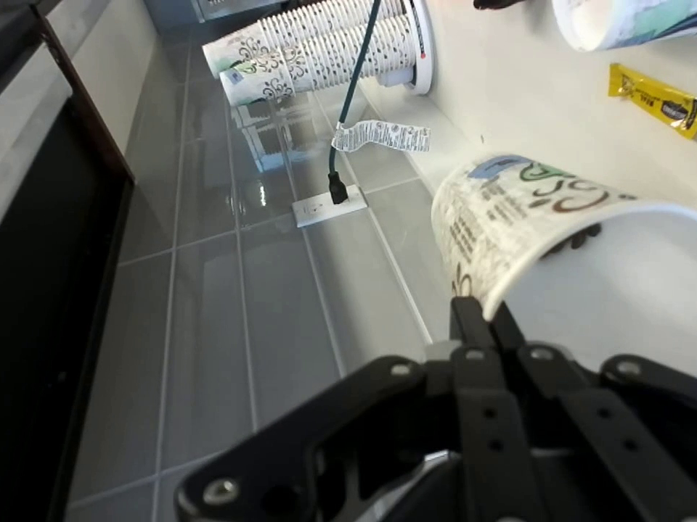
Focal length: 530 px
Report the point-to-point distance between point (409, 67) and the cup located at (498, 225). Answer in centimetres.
104.3 centimeters
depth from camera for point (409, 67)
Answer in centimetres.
112.8 centimeters
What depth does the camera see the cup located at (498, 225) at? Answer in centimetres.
16.8 centimeters
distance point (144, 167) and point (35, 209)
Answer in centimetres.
56.0 centimeters
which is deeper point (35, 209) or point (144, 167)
Point (144, 167)
